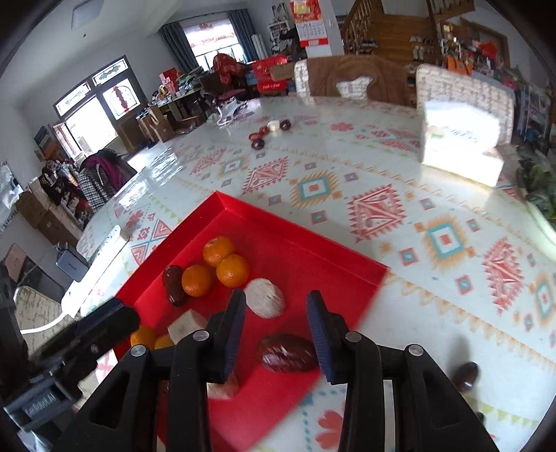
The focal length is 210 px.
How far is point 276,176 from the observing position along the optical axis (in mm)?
329

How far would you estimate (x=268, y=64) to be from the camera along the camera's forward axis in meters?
1.998

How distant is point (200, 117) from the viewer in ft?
10.597

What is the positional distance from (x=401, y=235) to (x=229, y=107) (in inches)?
28.55

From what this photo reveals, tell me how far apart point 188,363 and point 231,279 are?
0.141 m

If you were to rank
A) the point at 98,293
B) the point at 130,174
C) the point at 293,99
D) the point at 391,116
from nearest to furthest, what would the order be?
the point at 98,293, the point at 391,116, the point at 293,99, the point at 130,174

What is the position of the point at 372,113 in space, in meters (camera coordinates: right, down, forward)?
(0.240, -0.313, 0.418)

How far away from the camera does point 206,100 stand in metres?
2.857

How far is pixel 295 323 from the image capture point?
178 millimetres

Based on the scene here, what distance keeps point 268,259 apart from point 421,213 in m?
0.193

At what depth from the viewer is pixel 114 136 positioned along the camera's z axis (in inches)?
128.59

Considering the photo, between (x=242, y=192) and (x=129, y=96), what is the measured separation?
5.272 m

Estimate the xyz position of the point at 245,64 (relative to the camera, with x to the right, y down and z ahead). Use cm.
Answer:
(-49.5, -300.4, 271.6)

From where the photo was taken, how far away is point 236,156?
0.416 metres

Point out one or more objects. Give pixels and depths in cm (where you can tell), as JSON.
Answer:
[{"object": "glossy table", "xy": [400, 216], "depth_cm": 22.0}, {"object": "red tray", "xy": [306, 243], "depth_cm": 21.7}, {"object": "date", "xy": [287, 353], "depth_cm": 13.9}, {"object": "glazed door", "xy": [104, 101]}]

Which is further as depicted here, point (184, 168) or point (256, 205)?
point (184, 168)

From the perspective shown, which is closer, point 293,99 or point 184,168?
point 184,168

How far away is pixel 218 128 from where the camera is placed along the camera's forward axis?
0.597 metres
